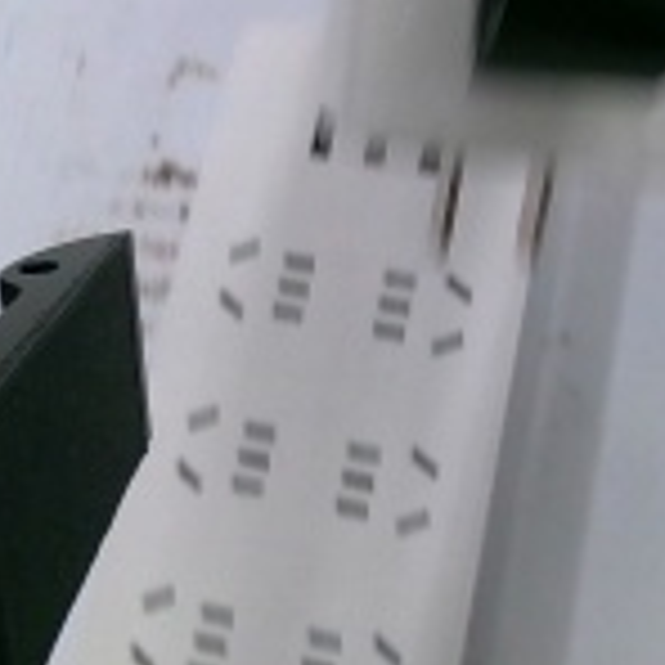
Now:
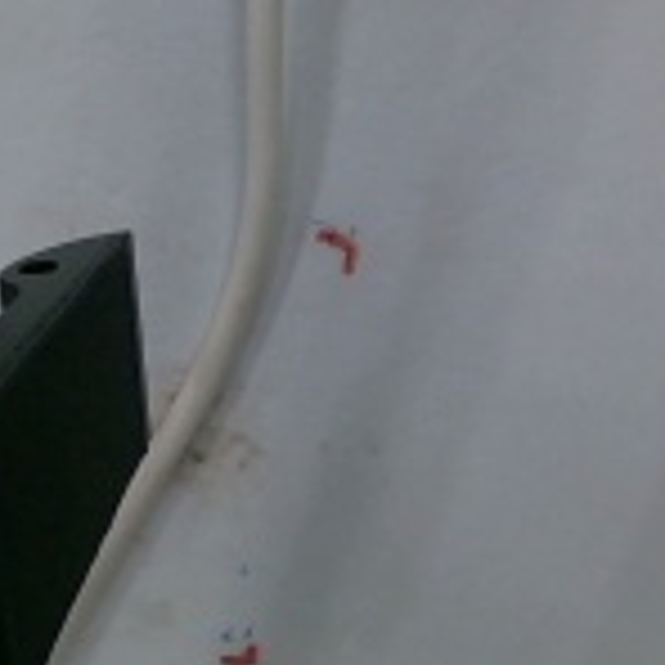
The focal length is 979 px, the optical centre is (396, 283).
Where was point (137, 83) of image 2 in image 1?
out of view
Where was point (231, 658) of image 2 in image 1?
out of view
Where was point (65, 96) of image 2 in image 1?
out of view
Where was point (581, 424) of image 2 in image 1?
out of view
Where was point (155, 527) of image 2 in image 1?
out of view
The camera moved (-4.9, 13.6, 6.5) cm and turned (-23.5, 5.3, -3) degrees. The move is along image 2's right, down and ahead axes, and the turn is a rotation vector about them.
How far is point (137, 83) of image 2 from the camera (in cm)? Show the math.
In image 1: out of view, so can't triangulate
Depth: about 20.4 cm
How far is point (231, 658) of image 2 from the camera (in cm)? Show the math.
In image 1: out of view, so can't triangulate
Depth: about 22.0 cm
